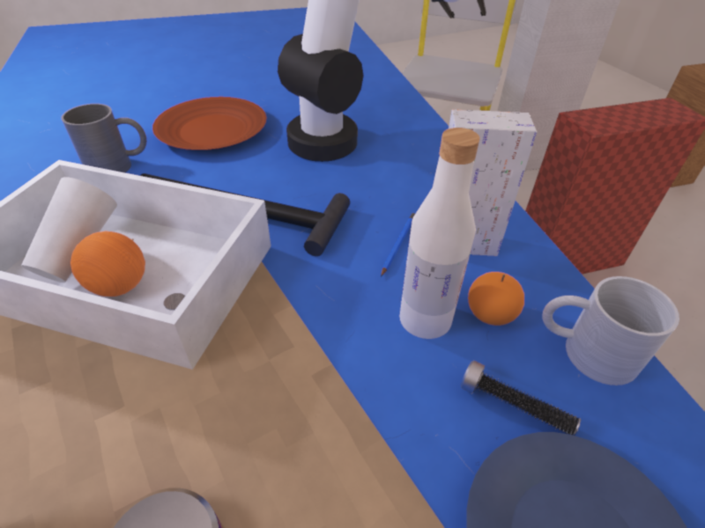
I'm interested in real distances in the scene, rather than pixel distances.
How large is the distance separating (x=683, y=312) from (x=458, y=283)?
1.714 meters

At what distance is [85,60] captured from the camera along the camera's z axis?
1.069 meters

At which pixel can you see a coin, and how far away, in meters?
(173, 301), 0.540 meters

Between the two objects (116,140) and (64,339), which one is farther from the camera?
(116,140)

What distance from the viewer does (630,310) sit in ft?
1.608

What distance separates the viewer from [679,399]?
0.466m

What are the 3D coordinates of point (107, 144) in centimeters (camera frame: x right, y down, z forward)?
(-36.7, -17.9, 69.7)

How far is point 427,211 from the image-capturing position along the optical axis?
1.366 feet

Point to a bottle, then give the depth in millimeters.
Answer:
(441, 240), 417 millimeters

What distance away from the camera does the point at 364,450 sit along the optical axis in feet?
1.385

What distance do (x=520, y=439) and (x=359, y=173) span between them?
47.1cm

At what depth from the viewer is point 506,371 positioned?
0.486 metres

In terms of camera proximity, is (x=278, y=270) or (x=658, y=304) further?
(x=278, y=270)

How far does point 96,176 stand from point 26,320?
0.204 metres

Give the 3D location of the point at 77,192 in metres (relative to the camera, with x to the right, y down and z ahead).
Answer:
(-0.315, -0.082, 0.530)

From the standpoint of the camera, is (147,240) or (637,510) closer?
(637,510)

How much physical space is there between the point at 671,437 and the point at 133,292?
587mm

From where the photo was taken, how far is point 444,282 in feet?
1.484

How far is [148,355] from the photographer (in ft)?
1.604

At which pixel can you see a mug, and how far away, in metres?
(100,136), 0.684 metres
